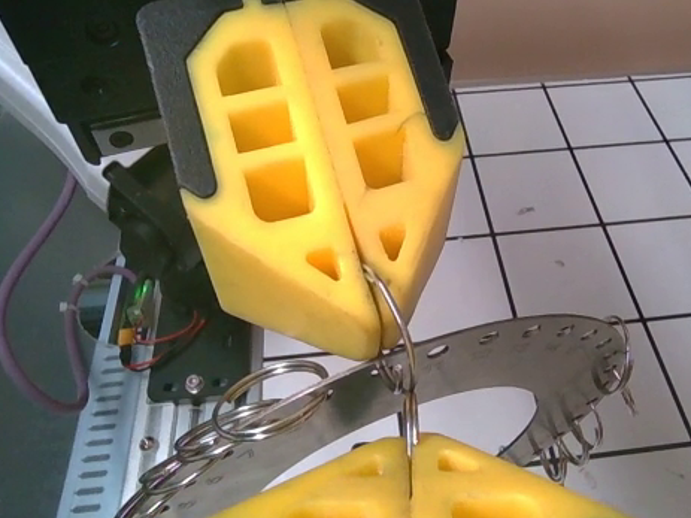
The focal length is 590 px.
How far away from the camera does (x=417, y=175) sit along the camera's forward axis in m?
0.104

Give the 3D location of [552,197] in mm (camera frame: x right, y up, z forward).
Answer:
(192, 57, 531)

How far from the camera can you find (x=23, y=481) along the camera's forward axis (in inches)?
16.36

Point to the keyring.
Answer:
[517, 344]

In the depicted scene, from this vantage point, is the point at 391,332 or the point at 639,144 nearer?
the point at 391,332

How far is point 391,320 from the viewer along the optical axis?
0.099 metres

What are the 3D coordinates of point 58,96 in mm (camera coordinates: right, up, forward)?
(-64, 37, 137)

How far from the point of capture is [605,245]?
0.495 meters

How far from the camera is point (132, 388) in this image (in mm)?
448

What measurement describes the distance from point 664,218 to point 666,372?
0.514ft

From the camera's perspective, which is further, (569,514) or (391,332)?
(391,332)

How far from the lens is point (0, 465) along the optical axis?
424mm

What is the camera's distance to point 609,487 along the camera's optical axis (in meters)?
0.376

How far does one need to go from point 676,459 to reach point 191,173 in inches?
16.01

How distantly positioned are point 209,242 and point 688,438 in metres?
0.409

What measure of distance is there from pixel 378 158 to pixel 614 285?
1.387 feet

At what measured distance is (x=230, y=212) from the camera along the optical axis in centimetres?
9.8
